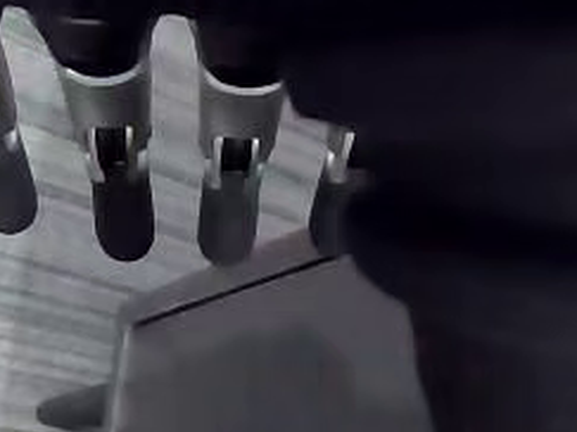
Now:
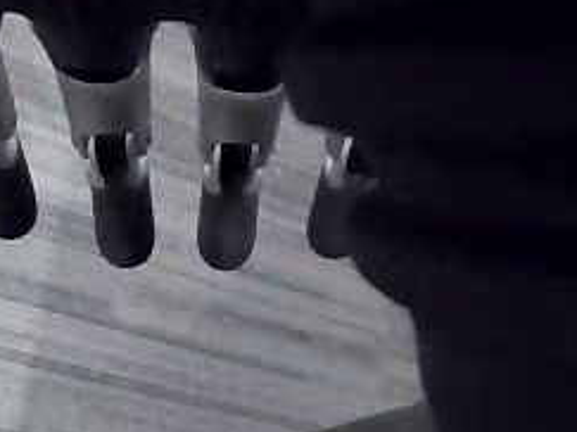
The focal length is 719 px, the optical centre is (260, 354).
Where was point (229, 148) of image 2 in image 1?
on the gripper
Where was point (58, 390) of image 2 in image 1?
[61, 218]
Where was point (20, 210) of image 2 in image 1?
on the gripper
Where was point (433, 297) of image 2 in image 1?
on the gripper
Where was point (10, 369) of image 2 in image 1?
hidden
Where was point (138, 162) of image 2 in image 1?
on the gripper
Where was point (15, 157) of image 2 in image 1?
on the gripper
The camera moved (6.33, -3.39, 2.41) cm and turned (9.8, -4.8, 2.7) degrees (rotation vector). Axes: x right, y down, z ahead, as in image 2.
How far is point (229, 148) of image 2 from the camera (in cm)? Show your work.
Same point in image 1: it moves with the camera, so can't triangulate
Depth by eye ≈ 14.5 cm
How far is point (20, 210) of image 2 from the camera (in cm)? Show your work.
Same point in image 1: it moves with the camera, so can't triangulate
Depth by eye ≈ 17.5 cm
